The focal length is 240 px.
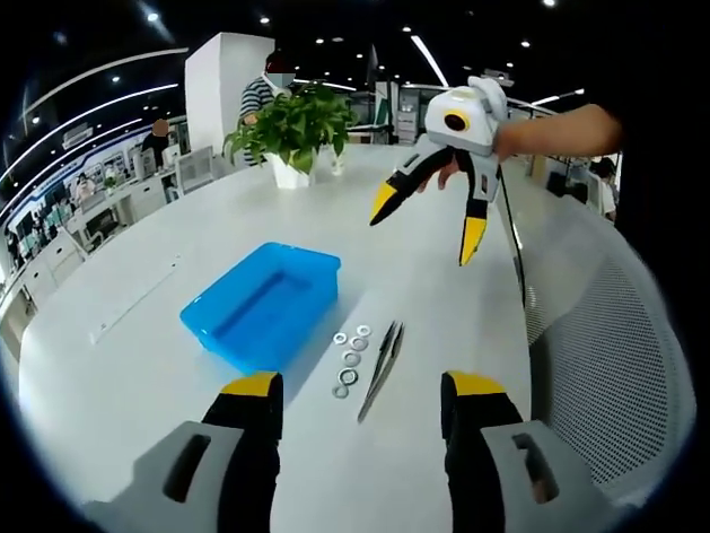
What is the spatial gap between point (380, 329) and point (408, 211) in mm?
348

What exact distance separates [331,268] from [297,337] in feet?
0.307

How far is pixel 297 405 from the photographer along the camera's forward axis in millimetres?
185

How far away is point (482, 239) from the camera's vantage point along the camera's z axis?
1.381ft

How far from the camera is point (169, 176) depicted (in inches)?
75.91

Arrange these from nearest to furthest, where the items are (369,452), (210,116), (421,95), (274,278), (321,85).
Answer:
(369,452)
(274,278)
(321,85)
(210,116)
(421,95)

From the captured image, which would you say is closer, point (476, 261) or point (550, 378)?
point (550, 378)

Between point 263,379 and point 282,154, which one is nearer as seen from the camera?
point 263,379

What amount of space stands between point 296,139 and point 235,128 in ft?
9.006

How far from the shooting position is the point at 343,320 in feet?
0.896

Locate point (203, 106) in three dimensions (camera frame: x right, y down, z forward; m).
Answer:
(-2.070, -2.164, 2.201)

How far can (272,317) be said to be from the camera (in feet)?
0.891

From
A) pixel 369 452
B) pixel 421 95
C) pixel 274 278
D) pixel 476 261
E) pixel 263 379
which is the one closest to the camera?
pixel 263 379

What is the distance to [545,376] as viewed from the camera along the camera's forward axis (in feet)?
0.615

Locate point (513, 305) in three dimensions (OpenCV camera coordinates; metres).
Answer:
(0.217, 0.054, 0.274)

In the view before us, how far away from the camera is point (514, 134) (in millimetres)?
221

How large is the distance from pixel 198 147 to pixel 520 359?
12.818 ft

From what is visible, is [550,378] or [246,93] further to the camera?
[246,93]

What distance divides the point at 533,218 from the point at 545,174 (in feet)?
7.640

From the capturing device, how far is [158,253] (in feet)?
1.381

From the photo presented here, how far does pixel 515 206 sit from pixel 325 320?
12.082 ft

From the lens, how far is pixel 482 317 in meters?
0.262

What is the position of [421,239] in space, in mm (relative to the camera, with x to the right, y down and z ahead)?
(121, -49, 422)
